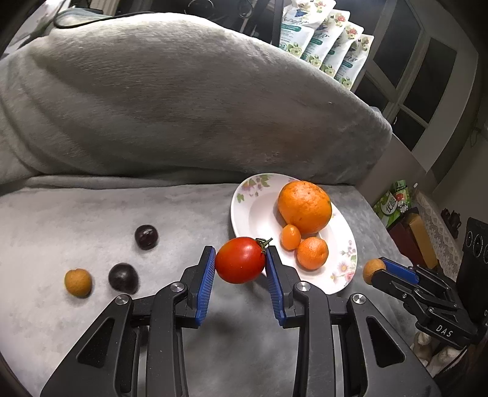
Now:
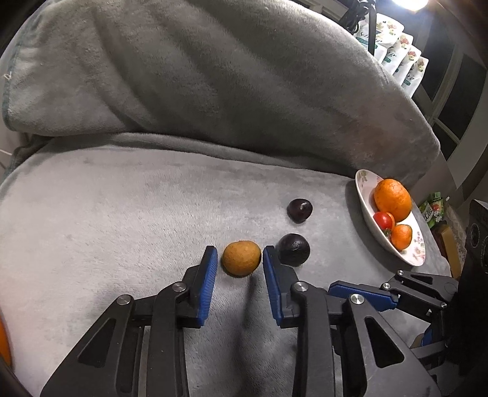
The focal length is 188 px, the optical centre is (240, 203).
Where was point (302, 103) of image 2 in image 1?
[139, 122]
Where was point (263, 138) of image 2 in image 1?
[125, 163]
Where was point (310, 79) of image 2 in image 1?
[138, 96]
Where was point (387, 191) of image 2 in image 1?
[286, 198]
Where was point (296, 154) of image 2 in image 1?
[170, 171]
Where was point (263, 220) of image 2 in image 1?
[108, 249]
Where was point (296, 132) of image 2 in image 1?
[150, 152]
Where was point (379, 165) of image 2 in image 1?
[297, 163]
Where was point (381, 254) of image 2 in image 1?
hidden
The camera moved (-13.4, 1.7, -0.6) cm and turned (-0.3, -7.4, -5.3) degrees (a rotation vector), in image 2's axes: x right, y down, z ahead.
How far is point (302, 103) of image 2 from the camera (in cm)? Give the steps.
In image 1: (139, 122)
Lens distortion: too large to triangulate
Depth by eye ~ 16.7 cm
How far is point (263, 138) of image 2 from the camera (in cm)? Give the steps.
In image 1: (125, 163)
Lens distortion: too large to triangulate
Depth by eye ~ 21.1 cm
